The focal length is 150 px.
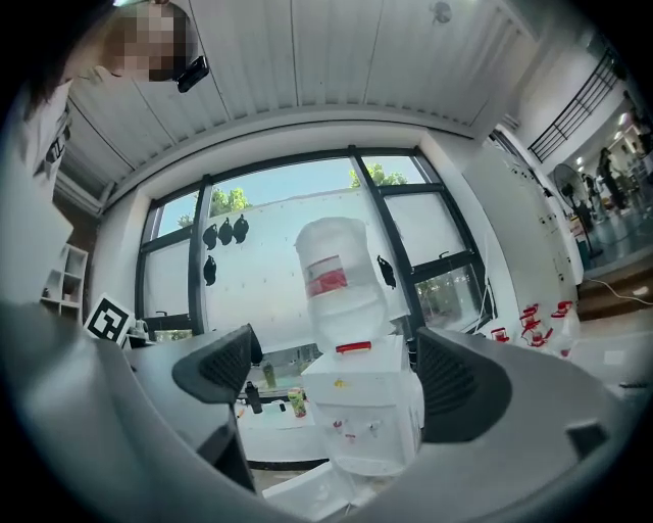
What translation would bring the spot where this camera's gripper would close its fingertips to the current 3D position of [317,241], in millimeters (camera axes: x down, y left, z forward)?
(-105, 25, 404)

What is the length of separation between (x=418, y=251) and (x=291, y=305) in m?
1.189

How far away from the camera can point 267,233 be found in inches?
52.01

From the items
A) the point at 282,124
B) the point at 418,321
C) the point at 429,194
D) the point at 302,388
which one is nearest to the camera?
the point at 302,388

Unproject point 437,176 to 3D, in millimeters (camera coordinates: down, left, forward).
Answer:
(-964, -1305, 1479)

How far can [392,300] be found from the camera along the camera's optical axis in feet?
3.729

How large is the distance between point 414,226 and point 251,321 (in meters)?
1.670

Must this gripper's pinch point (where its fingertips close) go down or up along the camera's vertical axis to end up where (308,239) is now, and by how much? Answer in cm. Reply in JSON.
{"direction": "up", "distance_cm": 11.5}

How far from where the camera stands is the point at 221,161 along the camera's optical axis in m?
1.367

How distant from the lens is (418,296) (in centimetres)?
117.6

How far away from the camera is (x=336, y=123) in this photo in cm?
132.5

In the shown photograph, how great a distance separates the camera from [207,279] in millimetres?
1160

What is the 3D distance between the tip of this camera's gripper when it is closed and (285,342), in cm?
117.2

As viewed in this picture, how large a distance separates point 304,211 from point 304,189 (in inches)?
11.32

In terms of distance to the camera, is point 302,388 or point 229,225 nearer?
point 302,388

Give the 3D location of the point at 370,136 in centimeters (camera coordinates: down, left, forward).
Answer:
(-139.9, -50.3, 148.0)

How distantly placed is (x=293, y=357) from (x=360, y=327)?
0.912 metres

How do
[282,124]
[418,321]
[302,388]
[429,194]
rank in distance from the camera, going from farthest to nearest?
[429,194] → [282,124] → [418,321] → [302,388]

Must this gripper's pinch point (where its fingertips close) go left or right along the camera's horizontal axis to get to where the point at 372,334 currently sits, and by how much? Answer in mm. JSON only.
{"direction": "right", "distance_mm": 141}

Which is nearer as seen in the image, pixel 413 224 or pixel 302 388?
pixel 302 388

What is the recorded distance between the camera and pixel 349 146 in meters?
1.582

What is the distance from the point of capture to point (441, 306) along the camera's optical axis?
119.5 cm

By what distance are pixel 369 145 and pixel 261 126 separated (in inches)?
49.38

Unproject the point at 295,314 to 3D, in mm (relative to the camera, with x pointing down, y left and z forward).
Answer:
(438, 247, 1130)

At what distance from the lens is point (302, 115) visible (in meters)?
1.227

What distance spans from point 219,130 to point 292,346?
7.228 ft
